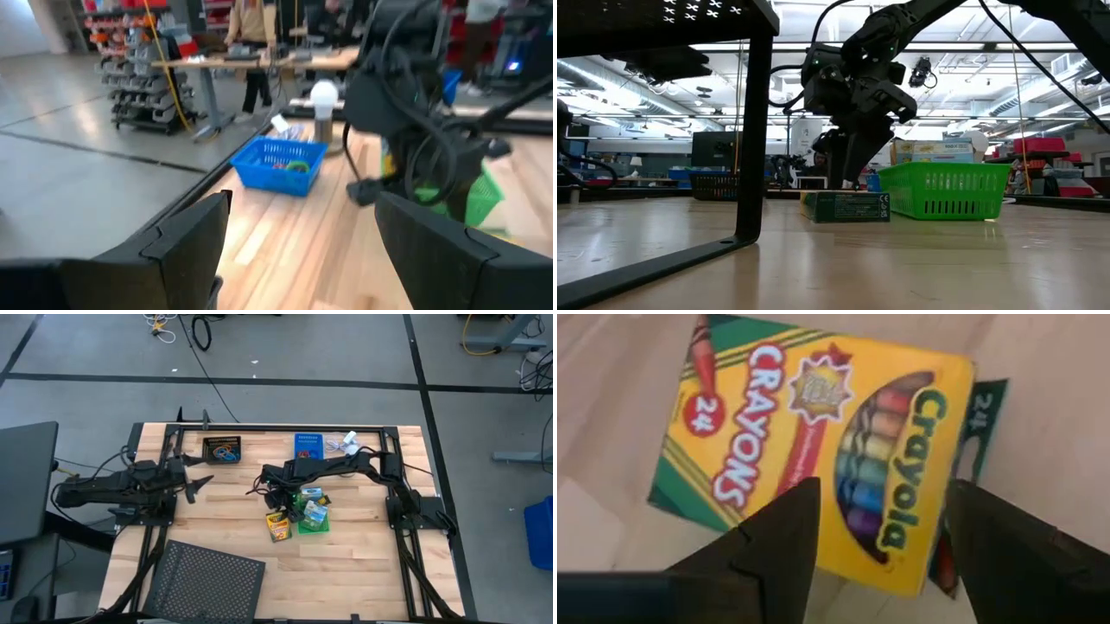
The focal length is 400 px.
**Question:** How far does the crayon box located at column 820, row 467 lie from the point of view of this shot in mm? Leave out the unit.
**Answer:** 118

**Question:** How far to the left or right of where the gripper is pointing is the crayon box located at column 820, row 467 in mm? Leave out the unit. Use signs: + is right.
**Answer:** -20

